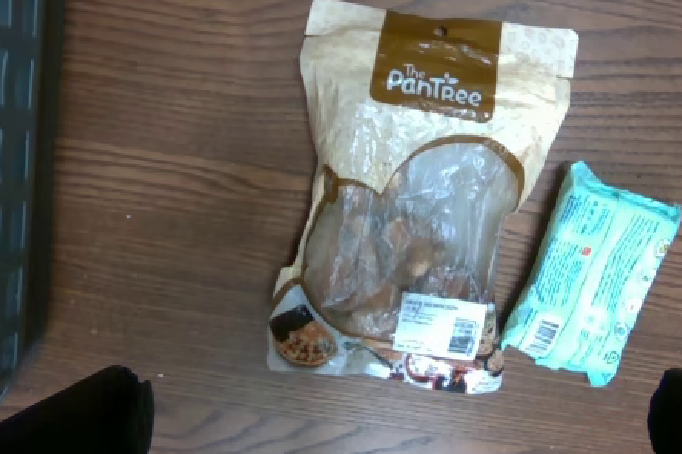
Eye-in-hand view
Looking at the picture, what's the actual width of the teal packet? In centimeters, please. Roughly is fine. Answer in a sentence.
Side to side, the width of the teal packet is about 7 centimetres.
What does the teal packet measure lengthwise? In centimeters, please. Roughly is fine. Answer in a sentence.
In the real world, the longest dimension of the teal packet is about 12 centimetres.
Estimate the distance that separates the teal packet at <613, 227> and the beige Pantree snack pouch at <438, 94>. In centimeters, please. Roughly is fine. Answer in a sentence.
The actual distance between the teal packet at <613, 227> and the beige Pantree snack pouch at <438, 94> is close to 13 centimetres.
